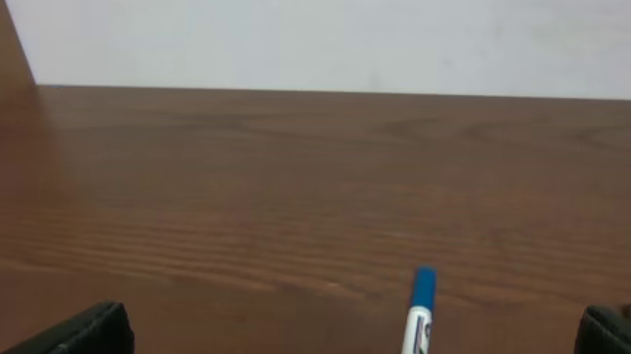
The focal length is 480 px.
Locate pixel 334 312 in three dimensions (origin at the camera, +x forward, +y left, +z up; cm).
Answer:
(32.1, -1.3, -9.1)

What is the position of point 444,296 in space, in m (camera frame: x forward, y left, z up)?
(0.324, -0.089, -0.082)

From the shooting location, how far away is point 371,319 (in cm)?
31.4

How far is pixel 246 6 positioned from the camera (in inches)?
24.10

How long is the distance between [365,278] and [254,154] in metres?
0.223

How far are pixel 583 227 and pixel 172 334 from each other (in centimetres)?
32.1

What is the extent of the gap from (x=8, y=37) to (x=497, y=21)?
2.186ft

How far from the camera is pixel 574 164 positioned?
0.450 metres

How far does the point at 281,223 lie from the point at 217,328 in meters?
0.116

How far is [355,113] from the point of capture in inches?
23.04

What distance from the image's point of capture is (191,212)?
0.436 meters

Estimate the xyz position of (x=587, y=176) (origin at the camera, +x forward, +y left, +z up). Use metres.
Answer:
(0.431, -0.257, 0.001)

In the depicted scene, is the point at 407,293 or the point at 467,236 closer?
the point at 407,293

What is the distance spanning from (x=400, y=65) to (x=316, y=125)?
0.143 meters

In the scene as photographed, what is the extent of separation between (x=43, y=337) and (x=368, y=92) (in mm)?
586

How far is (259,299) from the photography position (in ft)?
1.110

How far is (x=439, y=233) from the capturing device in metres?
0.382

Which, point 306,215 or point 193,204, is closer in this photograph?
point 306,215

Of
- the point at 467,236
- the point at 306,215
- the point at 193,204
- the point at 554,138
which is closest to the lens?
the point at 467,236

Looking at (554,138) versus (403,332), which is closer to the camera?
(403,332)

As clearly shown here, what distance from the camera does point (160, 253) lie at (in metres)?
0.389

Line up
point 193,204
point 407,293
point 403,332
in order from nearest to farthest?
1. point 403,332
2. point 407,293
3. point 193,204

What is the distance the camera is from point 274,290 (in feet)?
1.129
